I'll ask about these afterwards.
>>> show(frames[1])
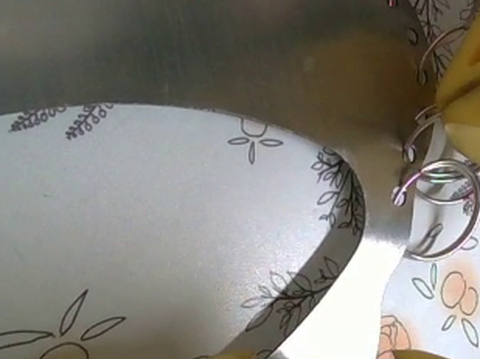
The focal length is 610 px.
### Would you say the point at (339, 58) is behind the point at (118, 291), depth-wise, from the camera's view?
yes

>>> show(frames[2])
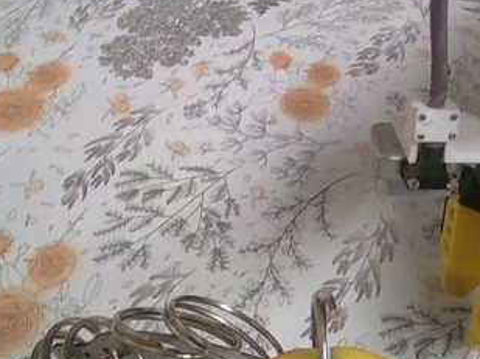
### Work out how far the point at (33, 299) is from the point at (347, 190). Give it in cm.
My estimate is 21.4 cm.

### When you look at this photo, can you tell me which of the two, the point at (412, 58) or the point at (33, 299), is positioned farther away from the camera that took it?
The more distant is the point at (412, 58).

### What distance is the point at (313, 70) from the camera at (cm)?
Roughly 51.0 cm from the viewpoint.

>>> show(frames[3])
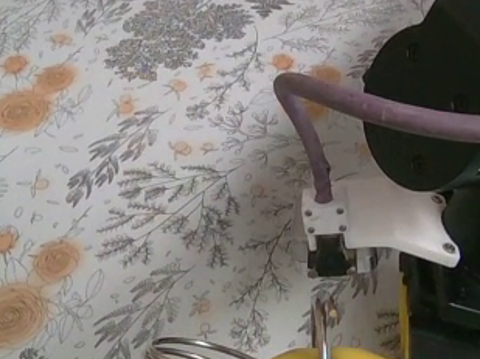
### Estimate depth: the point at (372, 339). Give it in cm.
Maybe 36.4 cm.

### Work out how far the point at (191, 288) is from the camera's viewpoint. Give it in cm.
That's 38.6 cm.

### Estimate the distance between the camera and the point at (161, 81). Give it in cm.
The camera is 50.7 cm from the point at (161, 81).

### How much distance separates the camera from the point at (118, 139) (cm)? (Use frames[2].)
Looks like 45.4 cm.

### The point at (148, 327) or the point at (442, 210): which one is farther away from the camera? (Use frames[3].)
The point at (148, 327) sits farther back.

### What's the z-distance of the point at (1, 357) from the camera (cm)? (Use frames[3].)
Its depth is about 35.9 cm.

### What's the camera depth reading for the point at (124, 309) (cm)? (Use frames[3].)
The camera is 37.7 cm from the point at (124, 309).

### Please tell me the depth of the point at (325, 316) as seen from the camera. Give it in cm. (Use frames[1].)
Looks like 11.8 cm.

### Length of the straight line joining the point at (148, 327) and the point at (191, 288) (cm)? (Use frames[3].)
Best guess: 3.5 cm.

